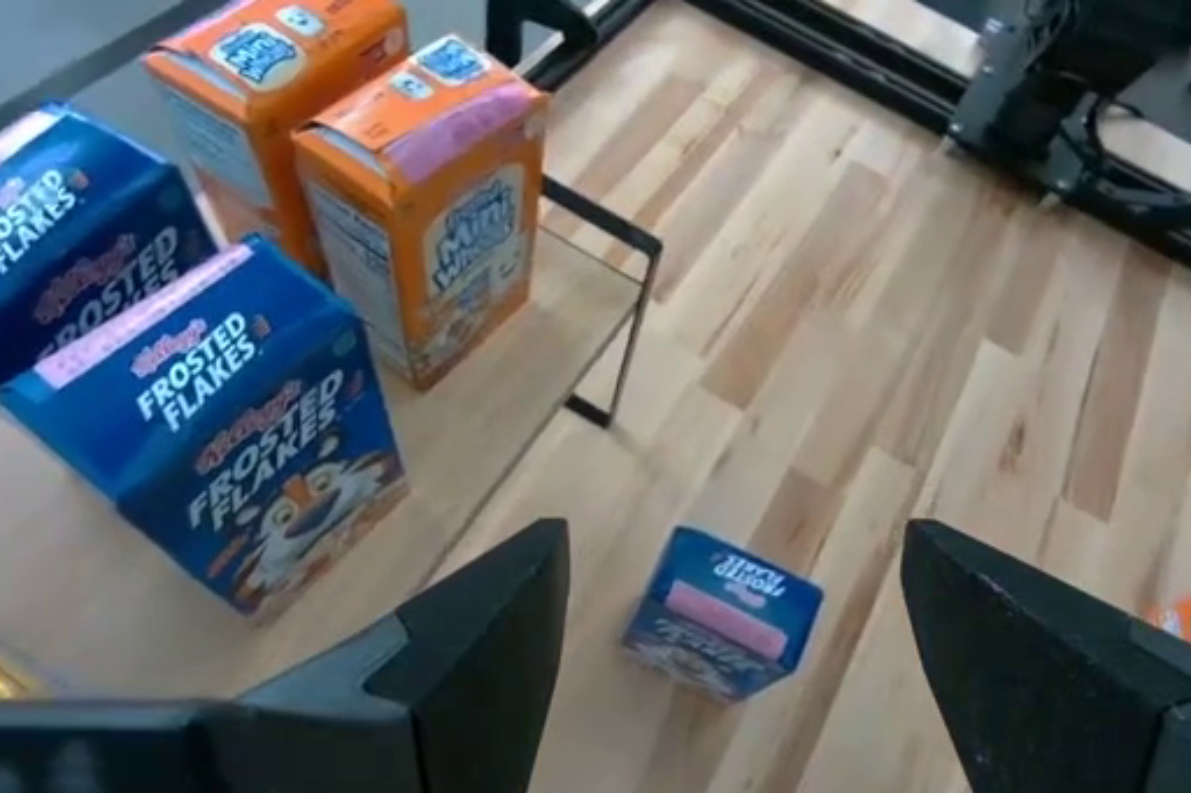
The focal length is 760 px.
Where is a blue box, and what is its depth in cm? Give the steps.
Location: (726, 615)
Opposite edges: (650, 586), (799, 657)
Size in pixels = √((799 − 650)² + (657 − 586)²) = 165 px
Physical size ≈ 7.1 cm
Depth = focal length × physical size / size in pixels = 760 × 7.1 / 165 = 32.7 cm
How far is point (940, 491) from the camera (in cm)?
52.5
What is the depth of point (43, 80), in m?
1.582
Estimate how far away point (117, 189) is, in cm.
20.2
